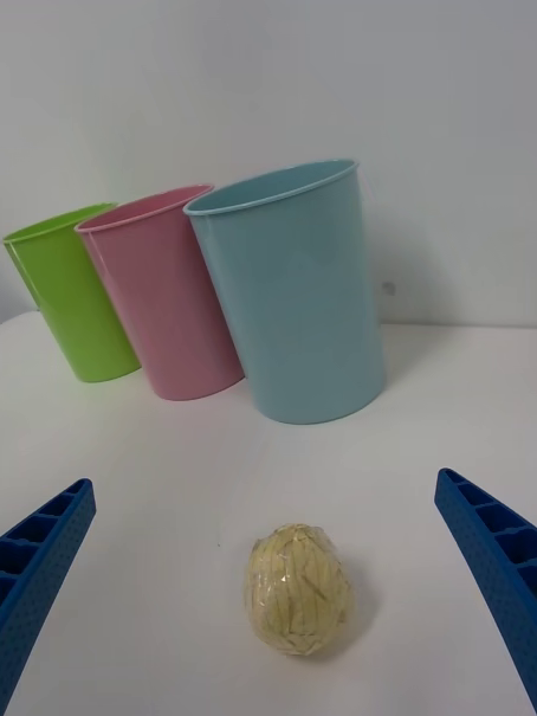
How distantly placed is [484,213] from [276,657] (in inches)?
17.18

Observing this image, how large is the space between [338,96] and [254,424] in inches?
14.00

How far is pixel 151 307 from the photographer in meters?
0.501

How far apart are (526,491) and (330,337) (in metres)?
0.192

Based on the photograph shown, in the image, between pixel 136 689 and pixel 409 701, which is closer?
pixel 409 701

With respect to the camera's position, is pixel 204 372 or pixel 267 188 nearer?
pixel 267 188

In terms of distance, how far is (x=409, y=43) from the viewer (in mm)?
427

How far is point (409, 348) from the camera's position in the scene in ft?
1.762

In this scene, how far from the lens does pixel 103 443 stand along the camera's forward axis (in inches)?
20.79

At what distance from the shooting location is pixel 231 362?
55.5 cm

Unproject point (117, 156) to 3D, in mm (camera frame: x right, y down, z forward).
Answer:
(-236, -316, 720)

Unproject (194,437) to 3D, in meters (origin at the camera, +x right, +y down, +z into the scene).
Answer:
(-0.078, 0.084, 0.494)

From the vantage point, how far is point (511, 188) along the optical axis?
1.466 ft

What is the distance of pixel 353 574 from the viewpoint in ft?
1.020

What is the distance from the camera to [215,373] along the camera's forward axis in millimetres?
550

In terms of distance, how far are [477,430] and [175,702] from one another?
0.984 feet

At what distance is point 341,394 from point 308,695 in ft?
0.815

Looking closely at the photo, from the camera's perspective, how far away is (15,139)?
83.1cm

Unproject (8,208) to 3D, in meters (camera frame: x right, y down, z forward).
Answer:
(-0.548, -0.315, 0.965)

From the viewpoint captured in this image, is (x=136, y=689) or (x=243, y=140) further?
(x=243, y=140)

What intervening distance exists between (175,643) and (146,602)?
1.68 inches

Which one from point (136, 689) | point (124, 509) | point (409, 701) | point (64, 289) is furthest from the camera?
point (64, 289)

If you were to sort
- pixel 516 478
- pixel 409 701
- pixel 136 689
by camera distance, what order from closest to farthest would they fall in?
pixel 409 701, pixel 136 689, pixel 516 478
